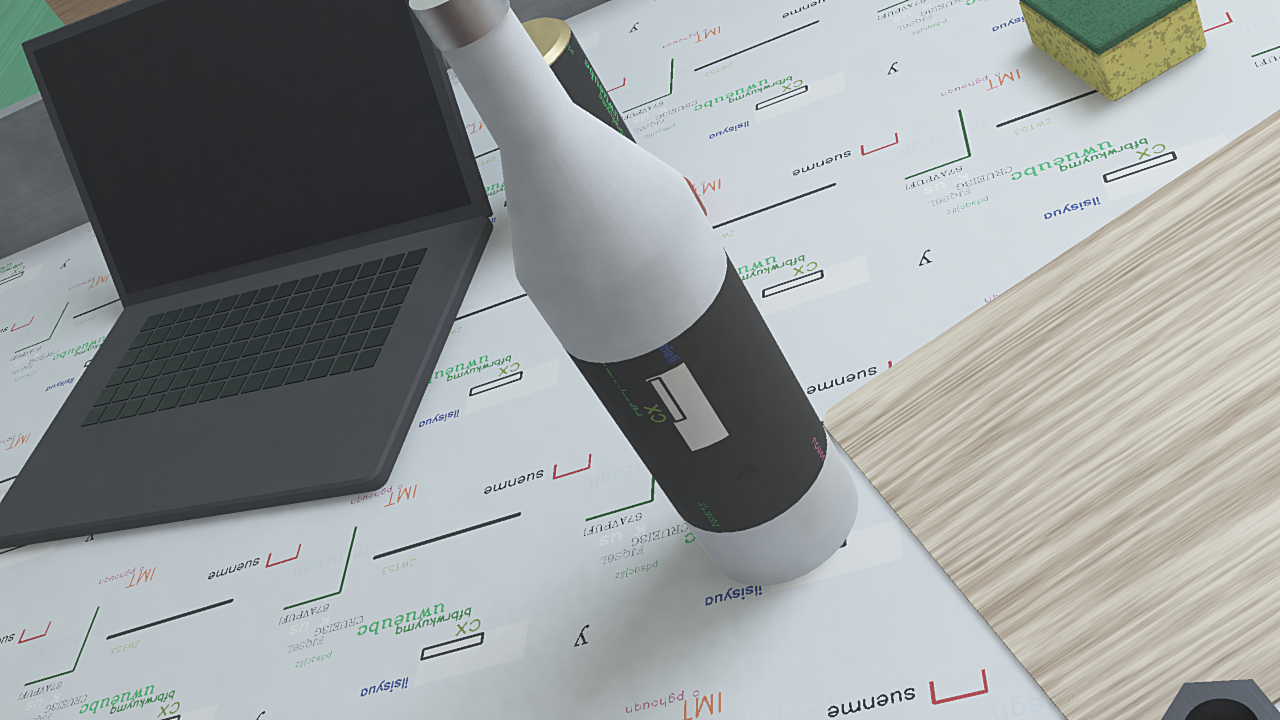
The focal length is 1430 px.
Estimate depth: the laptop @ (251, 255). about 105.3cm
Guess how far the bottle @ (651, 311) is from the lens. about 53.6cm
How far back from the lens is the surface at (616, 125)? about 91.1cm
